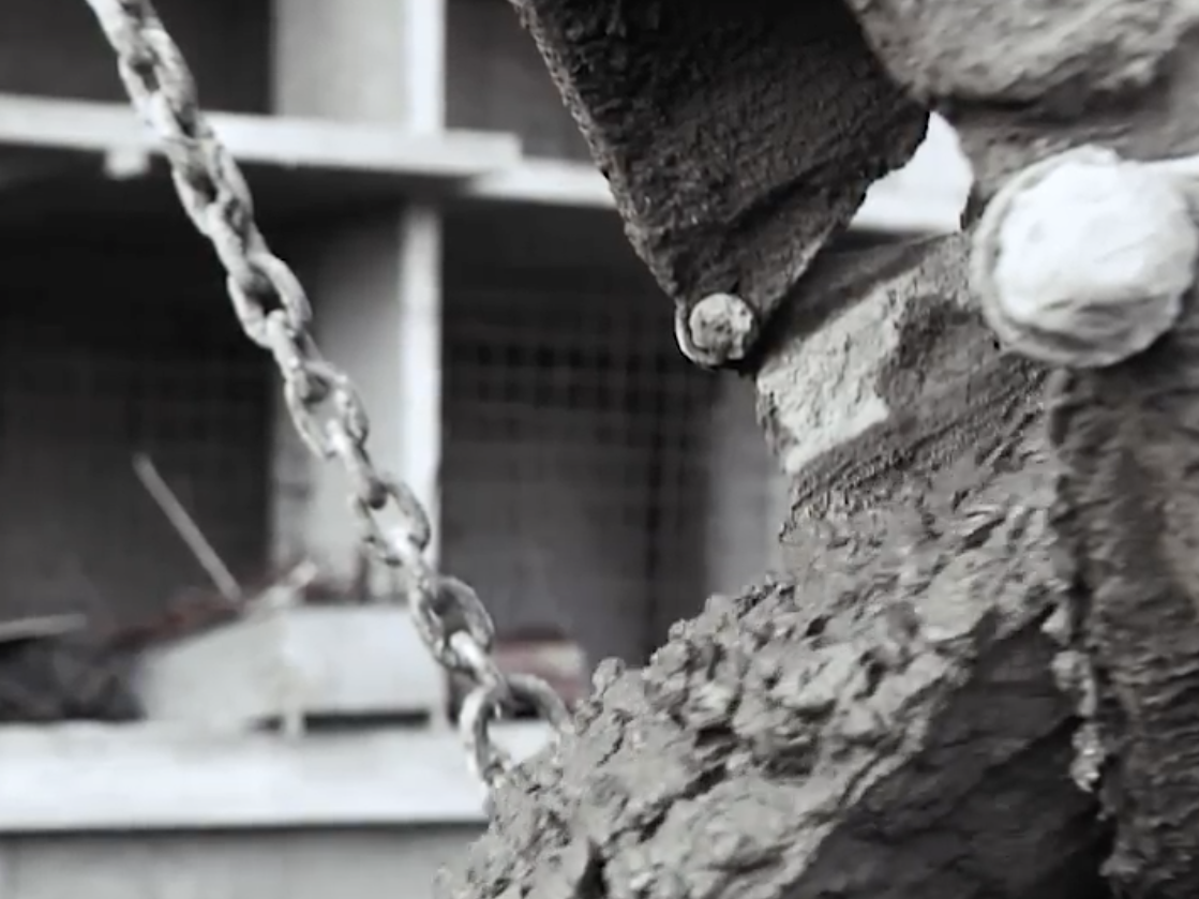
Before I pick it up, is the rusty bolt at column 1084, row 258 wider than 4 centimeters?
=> Yes
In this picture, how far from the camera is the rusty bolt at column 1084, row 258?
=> 85.9 centimeters
